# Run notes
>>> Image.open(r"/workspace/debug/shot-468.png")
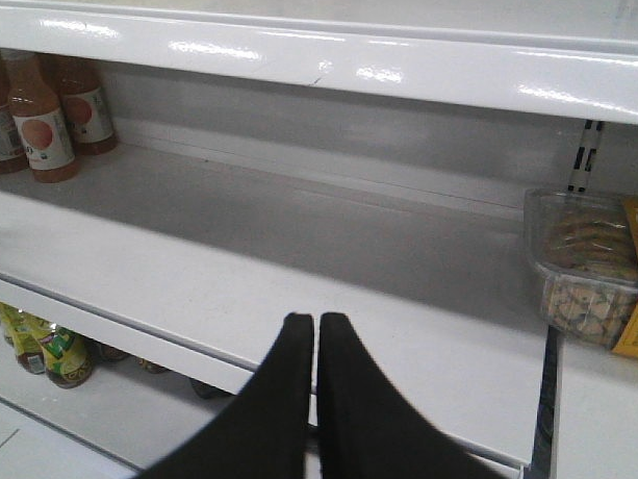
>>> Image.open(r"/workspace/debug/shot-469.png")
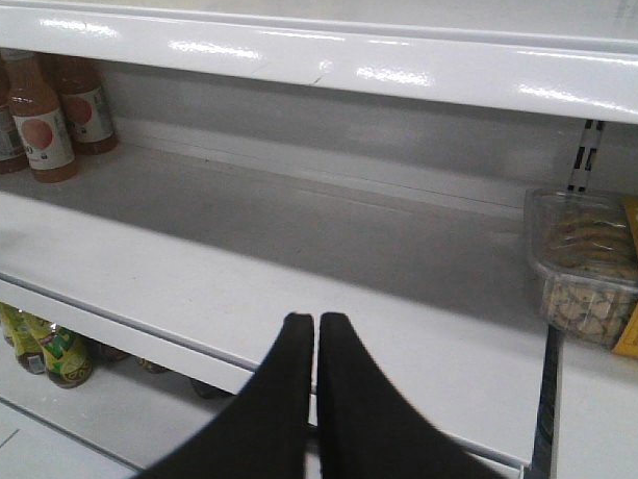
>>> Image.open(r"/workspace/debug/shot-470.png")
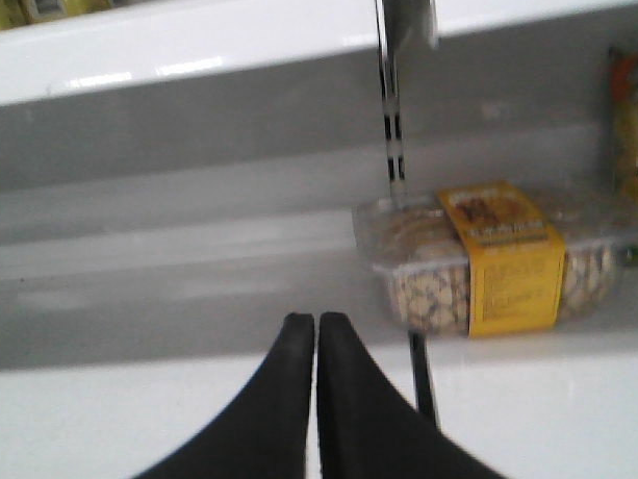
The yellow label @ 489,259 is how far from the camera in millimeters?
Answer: About 404 mm from the camera.
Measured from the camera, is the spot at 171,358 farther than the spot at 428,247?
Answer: yes
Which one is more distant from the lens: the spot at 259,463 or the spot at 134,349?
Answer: The spot at 134,349 lies farther out.
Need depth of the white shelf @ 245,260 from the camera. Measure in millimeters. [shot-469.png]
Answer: About 604 mm from the camera.
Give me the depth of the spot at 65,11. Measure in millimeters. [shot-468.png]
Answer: 340 mm or so.
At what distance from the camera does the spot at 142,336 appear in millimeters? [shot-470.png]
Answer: Close to 551 mm.
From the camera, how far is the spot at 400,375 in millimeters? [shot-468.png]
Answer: Around 456 mm.
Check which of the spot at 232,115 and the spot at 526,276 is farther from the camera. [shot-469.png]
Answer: The spot at 232,115, by depth.
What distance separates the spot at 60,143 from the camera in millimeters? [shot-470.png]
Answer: It's about 643 mm away.
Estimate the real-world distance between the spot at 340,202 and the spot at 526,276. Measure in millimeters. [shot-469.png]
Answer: It's about 258 mm.
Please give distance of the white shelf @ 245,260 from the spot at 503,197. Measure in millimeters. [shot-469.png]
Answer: Close to 329 mm.
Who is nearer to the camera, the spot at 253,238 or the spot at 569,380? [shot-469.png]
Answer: the spot at 569,380
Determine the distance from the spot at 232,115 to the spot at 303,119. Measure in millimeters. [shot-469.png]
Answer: The distance is about 125 mm.
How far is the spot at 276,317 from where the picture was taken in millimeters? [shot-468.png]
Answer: That's 523 mm.
